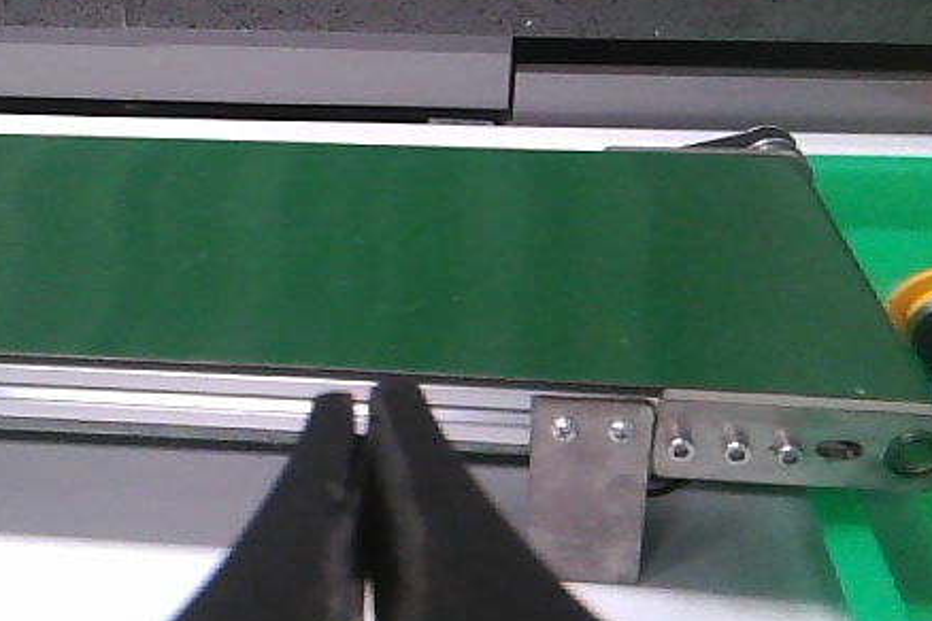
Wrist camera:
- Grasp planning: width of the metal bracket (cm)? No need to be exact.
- Looks like 3 cm.
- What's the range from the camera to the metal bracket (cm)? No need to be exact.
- I'd estimate 30 cm.
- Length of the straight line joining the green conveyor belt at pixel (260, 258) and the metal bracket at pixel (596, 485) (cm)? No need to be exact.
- That's roughly 13 cm.
